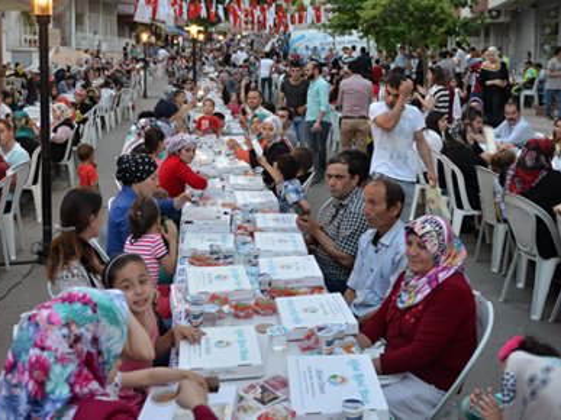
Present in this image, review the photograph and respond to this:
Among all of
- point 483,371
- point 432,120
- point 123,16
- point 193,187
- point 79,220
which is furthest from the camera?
point 123,16

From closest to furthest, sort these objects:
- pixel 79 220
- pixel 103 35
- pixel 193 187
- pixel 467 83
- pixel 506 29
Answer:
pixel 79 220 < pixel 193 187 < pixel 467 83 < pixel 506 29 < pixel 103 35

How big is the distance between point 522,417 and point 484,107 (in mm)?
13826

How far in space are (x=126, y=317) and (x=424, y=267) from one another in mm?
1470

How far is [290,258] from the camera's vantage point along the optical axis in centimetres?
408

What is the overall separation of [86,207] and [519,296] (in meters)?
3.88

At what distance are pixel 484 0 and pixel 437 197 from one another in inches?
1033

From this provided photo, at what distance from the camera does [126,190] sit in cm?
505

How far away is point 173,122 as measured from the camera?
10924mm

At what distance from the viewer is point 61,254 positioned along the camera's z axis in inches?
140

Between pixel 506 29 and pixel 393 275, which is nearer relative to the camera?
pixel 393 275

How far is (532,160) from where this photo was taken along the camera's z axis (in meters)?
6.02

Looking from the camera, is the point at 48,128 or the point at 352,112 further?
the point at 352,112

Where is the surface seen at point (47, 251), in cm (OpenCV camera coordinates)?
(-218, 39, 720)

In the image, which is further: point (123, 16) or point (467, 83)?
point (123, 16)

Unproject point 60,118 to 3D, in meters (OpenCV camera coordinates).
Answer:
(-2.99, -1.25, 10.46)

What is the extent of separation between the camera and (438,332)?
315 centimetres

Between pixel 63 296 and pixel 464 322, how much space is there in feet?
5.66

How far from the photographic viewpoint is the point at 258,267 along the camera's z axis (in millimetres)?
4070

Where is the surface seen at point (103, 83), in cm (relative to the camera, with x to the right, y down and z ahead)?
(-416, -298, 1817)

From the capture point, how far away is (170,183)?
254 inches

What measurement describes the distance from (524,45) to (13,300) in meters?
23.4

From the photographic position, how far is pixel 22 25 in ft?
88.3
